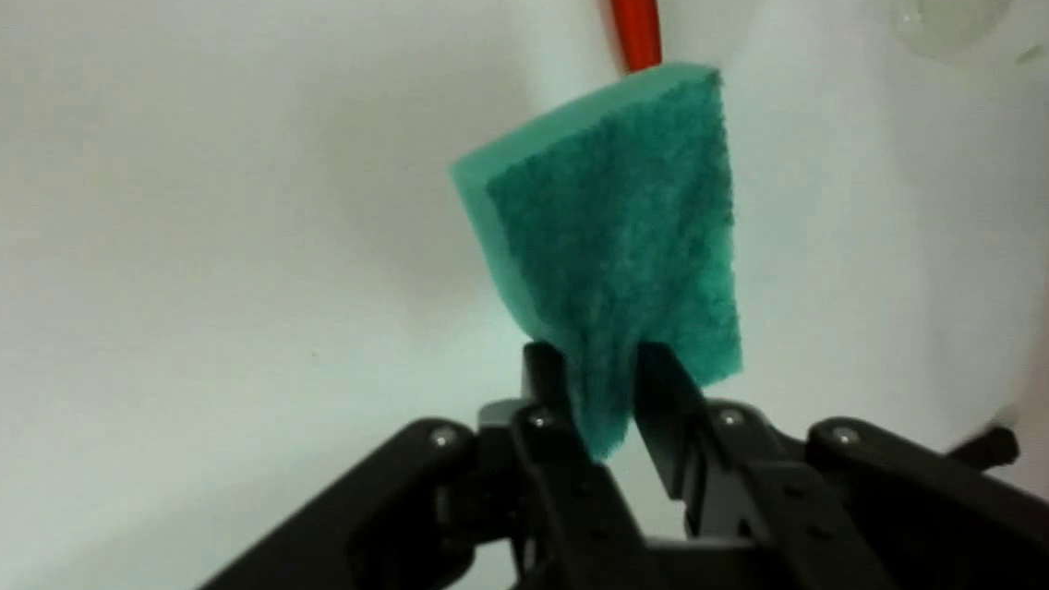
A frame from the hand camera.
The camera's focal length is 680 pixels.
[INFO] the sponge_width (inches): 2.2
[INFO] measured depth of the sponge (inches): 5.9
